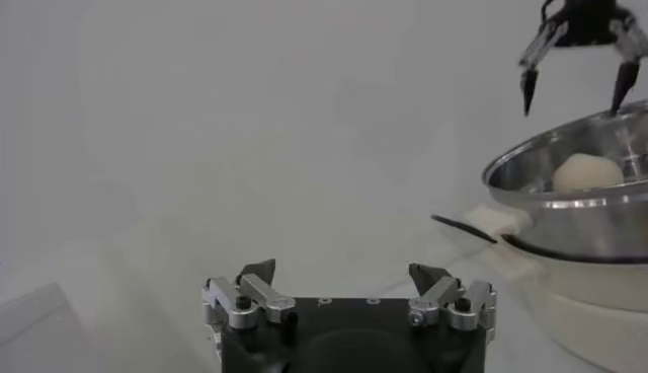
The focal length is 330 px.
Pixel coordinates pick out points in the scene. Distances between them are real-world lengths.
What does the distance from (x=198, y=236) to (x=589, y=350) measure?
25.75 inches

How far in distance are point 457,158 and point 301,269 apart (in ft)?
1.287

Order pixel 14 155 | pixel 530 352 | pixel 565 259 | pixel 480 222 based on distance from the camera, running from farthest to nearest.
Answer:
pixel 14 155 > pixel 530 352 > pixel 480 222 > pixel 565 259

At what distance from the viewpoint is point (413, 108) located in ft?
2.120

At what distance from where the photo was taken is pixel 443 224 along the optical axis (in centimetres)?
68.8

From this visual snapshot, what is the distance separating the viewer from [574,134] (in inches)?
19.24

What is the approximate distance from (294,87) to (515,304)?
1.767 ft

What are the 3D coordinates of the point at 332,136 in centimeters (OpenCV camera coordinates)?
(1.4, -10.1, 65.7)

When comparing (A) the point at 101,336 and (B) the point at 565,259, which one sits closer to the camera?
(B) the point at 565,259

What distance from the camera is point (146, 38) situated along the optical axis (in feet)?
2.077

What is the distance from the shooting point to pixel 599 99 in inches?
25.63

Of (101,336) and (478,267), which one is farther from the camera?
(101,336)

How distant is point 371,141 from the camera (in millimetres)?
658

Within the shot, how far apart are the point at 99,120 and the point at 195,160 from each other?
207 millimetres

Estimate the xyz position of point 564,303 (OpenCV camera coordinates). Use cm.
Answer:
(26.2, 12.7, 36.2)

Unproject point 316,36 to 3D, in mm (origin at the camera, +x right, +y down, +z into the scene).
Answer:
(-17, -284, 625)

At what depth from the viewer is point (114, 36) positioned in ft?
2.080

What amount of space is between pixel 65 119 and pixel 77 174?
113 millimetres

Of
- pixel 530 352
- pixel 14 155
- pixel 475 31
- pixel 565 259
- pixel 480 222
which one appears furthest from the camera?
pixel 14 155

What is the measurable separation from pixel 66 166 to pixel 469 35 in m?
0.840

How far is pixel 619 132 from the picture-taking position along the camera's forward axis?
0.466 meters

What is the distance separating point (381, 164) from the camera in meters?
0.666

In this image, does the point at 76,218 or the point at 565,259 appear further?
the point at 76,218
